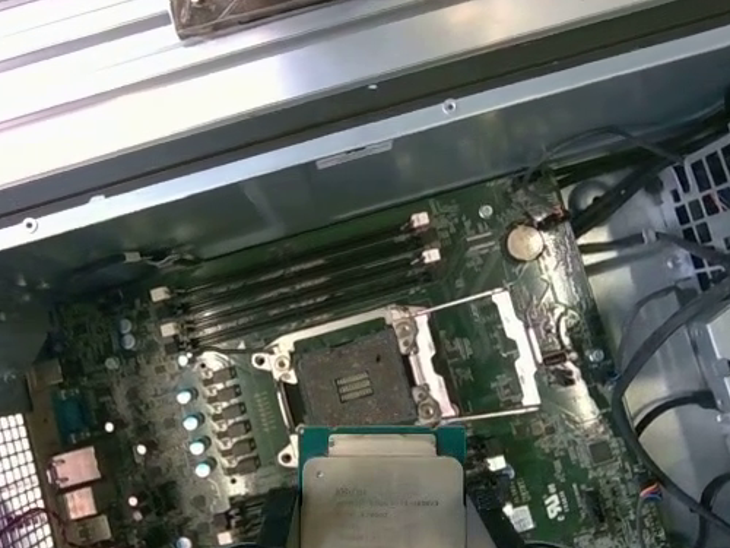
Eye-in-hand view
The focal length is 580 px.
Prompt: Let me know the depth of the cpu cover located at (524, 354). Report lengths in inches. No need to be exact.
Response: 13 inches.

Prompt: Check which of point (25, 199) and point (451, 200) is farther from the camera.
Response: Point (451, 200).

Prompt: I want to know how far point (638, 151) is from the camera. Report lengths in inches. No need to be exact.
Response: 14 inches.

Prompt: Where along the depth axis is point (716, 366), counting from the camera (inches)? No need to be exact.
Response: 10 inches.

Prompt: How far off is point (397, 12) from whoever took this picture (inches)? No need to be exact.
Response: 14 inches.

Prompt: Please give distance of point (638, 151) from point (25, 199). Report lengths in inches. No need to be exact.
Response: 13 inches.

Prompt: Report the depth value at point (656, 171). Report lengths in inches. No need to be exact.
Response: 13 inches.

